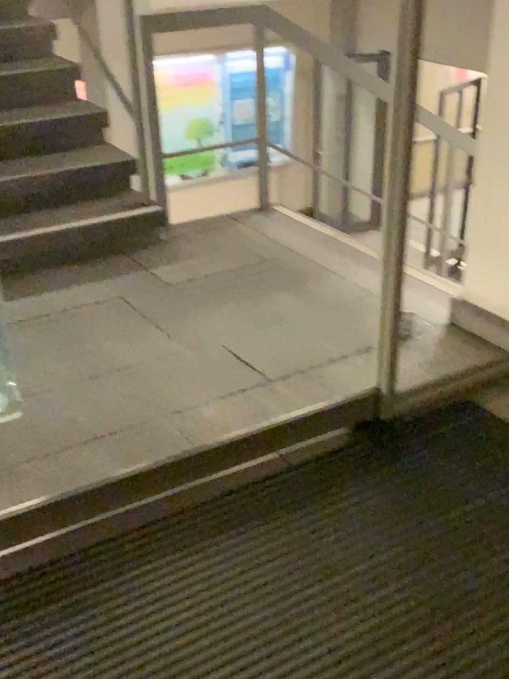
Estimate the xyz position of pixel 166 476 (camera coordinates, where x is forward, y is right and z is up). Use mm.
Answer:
(2385, -245, -380)

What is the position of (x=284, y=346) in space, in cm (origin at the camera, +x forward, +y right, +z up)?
(312, 11, -2)

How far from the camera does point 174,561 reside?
210 cm

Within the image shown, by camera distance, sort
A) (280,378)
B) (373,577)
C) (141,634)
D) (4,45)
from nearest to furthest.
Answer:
(141,634) < (373,577) < (280,378) < (4,45)

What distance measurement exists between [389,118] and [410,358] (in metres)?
0.91

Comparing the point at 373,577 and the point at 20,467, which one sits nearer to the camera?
the point at 373,577

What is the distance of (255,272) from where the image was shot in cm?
376

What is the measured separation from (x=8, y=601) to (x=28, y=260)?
6.95 feet

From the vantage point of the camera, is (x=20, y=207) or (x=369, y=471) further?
(x=20, y=207)

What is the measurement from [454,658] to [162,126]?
9.54 ft

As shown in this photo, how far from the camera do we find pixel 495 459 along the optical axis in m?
2.46

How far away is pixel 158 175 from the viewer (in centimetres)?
414

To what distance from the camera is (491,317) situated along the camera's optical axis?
3.09 metres

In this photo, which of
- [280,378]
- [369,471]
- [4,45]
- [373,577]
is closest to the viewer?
[373,577]

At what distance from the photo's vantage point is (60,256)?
394cm

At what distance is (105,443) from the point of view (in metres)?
2.64

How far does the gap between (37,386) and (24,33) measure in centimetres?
235

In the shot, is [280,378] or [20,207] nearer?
[280,378]

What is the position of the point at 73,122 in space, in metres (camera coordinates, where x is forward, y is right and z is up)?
(4.27, -0.88, 1.05)

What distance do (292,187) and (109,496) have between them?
249 cm

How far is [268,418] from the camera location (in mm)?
2673

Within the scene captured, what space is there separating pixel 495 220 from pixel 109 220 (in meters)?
1.87

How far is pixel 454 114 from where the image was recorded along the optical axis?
3189 millimetres
